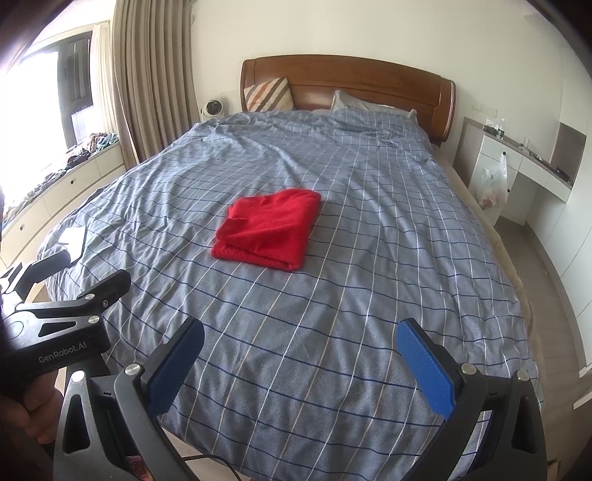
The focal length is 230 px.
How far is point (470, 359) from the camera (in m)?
0.270
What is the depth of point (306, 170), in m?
0.722
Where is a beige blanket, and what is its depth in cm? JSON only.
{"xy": [459, 187], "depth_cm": 88.0}
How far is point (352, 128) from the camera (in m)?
1.213
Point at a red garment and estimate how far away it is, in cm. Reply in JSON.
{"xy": [266, 231], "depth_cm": 42.0}
